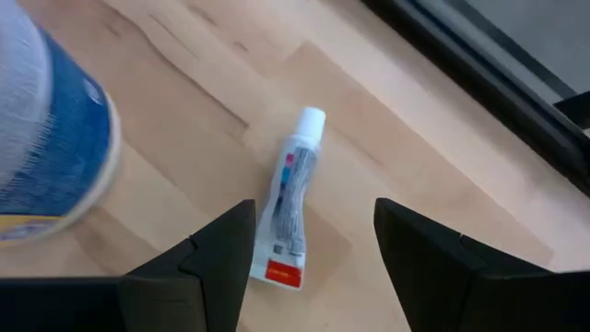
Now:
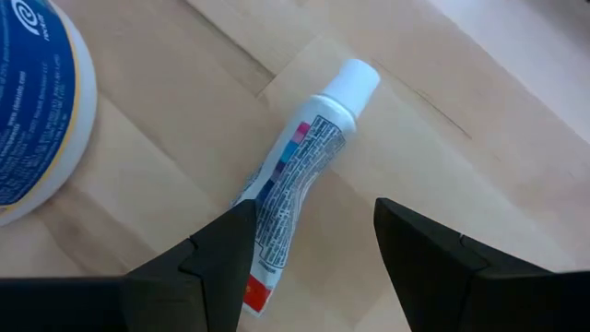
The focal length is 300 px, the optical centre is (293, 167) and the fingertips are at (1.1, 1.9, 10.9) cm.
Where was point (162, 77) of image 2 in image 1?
[170, 128]
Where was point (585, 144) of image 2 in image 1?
[460, 172]
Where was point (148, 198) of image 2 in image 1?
[160, 217]
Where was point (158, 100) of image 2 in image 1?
[167, 145]
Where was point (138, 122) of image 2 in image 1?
[153, 161]
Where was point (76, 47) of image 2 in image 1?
[111, 110]
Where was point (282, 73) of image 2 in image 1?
[254, 123]
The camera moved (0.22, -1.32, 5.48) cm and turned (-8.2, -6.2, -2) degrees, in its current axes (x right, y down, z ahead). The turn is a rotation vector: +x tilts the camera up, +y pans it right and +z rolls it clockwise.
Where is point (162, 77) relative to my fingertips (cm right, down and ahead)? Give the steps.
In image 1: (170, 128)
Lens distortion: small
Without the rotation = (170, 128) rotated by (8.2, 6.2, 2) degrees = (206, 82)
Shift in x = 206 − 162 = 44 px
Pixels from centre = 206 − 293 = -87 px
Depth = (focal length × move right − pixels from centre × move ahead) ÷ shift = (300 × 0.22 − (-87) × 5.48) ÷ 44 = (66 − (-476.76)) ÷ 44 = 542.76 ÷ 44 = 12.3 cm
Right of the camera = (x − centre x) × depth ÷ focal length = (162 − 293) × 12.3 ÷ 300 = -5.4 cm
Down from the camera = (y − centre y) × depth ÷ focal length = (77 − 167) × 12.3 ÷ 300 = -3.7 cm
Offset = (right, down, depth) − fingertips = (-5.4, -3.7, 12.3) − (1.1, 1.9, 10.9) = (-6.5, -5.6, 1.4) cm
Between the fingers? no
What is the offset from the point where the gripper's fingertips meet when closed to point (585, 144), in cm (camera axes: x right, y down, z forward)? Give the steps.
In image 1: (460, 172)
Lens distortion: small
Without the rotation = (460, 172) rotated by (8.2, 6.2, 2) degrees = (507, 135)
Shift in x = 507 − 585 = -78 px
Pixels from centre = 507 − 293 = 214 px
Depth = (focal length × move right − pixels from centre × move ahead) ÷ shift = (300 × 0.22 − 214 × 5.48) ÷ (-78) = (66 − 1172.72) ÷ (-78) = -1106.72 ÷ (-78) = 14.2 cm
Right of the camera ≈ 14.0 cm
Down from the camera ≈ -1.1 cm
Offset = (right, down, depth) − fingertips = (14.0, -1.1, 14.2) − (1.1, 1.9, 10.9) = (12.9, -3.0, 3.3) cm
Between the fingers? no
